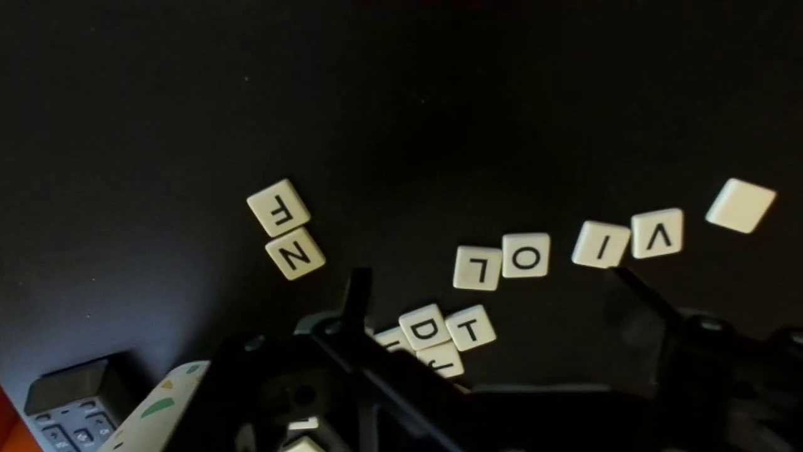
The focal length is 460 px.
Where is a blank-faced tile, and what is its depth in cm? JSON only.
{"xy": [741, 206], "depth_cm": 18.4}
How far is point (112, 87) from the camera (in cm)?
16.9
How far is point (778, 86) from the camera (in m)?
0.168
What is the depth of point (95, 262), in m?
0.200
